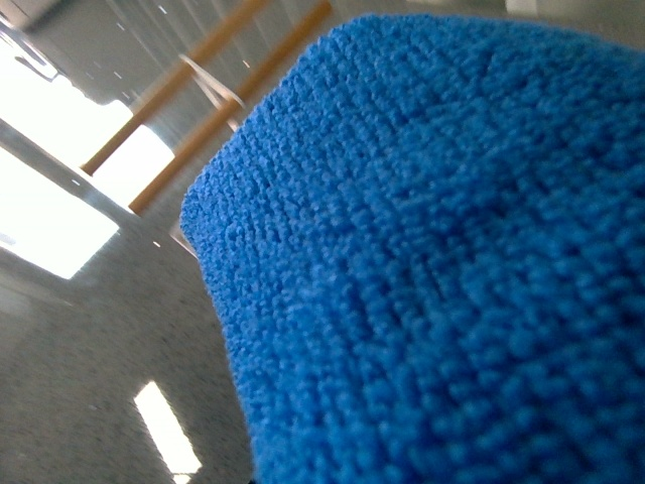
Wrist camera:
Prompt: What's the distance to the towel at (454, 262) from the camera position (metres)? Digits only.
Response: 0.059

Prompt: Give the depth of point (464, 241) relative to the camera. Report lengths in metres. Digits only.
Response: 0.060

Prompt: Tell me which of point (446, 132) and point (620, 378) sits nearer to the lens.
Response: point (620, 378)

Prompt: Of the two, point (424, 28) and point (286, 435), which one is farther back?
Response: point (424, 28)

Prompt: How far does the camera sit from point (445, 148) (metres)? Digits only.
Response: 0.066

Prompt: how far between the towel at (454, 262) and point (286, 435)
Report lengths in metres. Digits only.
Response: 0.035

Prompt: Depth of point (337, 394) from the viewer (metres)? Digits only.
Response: 0.056

